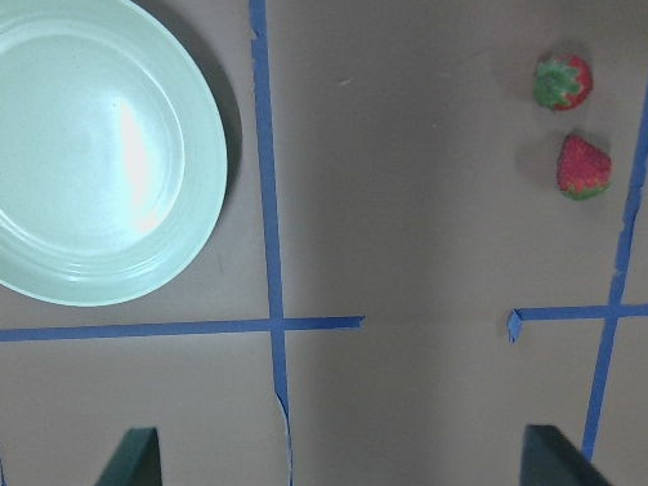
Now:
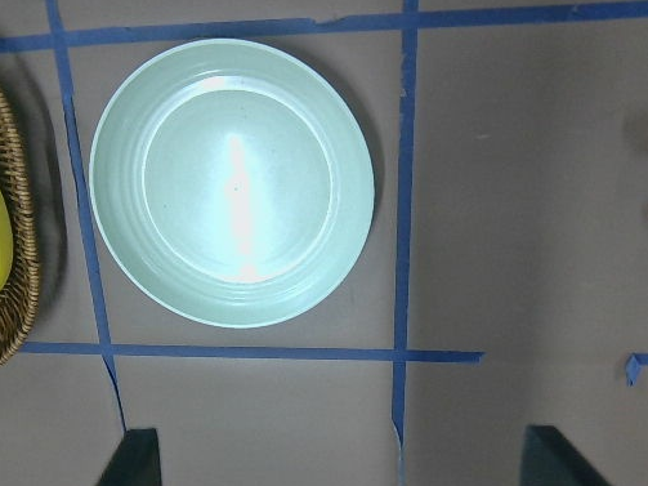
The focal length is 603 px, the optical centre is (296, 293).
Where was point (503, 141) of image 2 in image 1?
[365, 87]
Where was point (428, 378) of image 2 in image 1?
[310, 347]
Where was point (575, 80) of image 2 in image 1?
[436, 18]
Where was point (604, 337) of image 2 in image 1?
[485, 293]
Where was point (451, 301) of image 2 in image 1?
[325, 264]
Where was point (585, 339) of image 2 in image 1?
[465, 297]
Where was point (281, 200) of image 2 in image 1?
[129, 161]
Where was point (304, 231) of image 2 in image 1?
[159, 195]
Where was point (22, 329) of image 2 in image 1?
out of view
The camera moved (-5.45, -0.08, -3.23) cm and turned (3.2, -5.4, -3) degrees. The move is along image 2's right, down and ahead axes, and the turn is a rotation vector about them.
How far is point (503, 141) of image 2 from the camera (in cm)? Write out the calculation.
Same point in image 1: (365, 87)
Lens distortion: small
Corrected for the turn = (365, 87) rotated by (-3.2, 5.4, 3) degrees = (432, 126)
Parallax in x = 432 - 503 = -71 px
Pixels from centre = 432 - 296 = 136 px
Depth = (focal length × move right - pixels from centre × move ahead) / parallax = (603 × (-5.45) - 136 × (-3.23)) / (-71) = (-3286.35 - (-439.28)) / (-71) = -2847.07 / (-71) = 40.1 cm
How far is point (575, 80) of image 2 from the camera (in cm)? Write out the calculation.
Same point in image 1: (436, 18)
Lens distortion: small
Corrected for the turn = (436, 18) rotated by (-3.2, 5.4, 3) degrees = (507, 60)
Parallax in x = 507 - 575 = -68 px
Pixels from centre = 507 - 296 = 211 px
Depth = (focal length × move right - pixels from centre × move ahead) / parallax = (603 × (-5.45) - 211 × (-3.23)) / (-68) = (-3286.35 - (-681.53)) / (-68) = -2604.82 / (-68) = 38.3 cm
